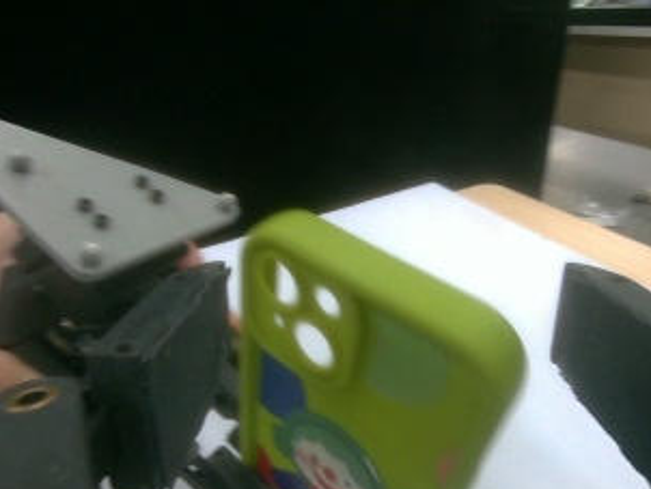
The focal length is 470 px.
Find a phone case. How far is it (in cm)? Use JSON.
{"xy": [380, 358], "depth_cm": 10.8}
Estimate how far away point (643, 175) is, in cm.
217.3
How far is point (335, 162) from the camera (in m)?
1.17
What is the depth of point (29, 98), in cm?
70.1
